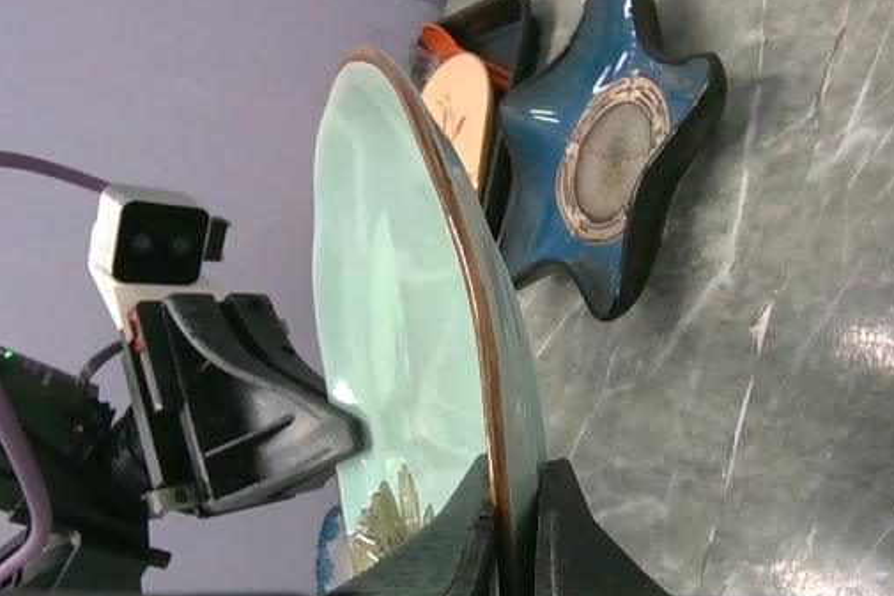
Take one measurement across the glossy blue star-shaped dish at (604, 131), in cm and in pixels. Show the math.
True size: about 17.3 cm
Edges: (536, 279), (655, 9)
Size in the image = sqrt((655 - 536)^2 + (279 - 9)^2) = 295 px
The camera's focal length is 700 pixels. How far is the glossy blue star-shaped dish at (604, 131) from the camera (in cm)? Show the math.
Distance from the camera = focal length * true size / size in the image = 700 * 17.3 / 295 = 41.1 cm
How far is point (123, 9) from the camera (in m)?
0.617
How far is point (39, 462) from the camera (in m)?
0.329
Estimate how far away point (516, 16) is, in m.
0.566
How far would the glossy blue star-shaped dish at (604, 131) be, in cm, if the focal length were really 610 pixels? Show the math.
Distance from the camera = focal length * true size / size in the image = 610 * 17.3 / 295 = 35.8 cm
